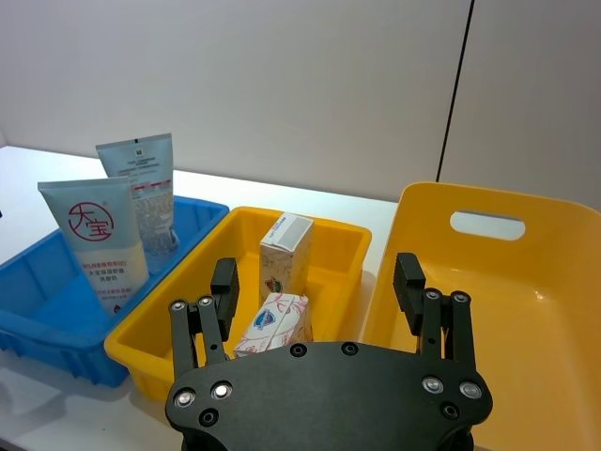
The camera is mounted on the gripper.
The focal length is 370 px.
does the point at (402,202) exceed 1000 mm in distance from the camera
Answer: no
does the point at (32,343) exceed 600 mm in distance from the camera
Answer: no
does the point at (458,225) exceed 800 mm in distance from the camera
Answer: no
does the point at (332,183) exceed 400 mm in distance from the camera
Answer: yes
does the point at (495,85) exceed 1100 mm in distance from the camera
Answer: no
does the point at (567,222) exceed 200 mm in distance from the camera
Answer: yes
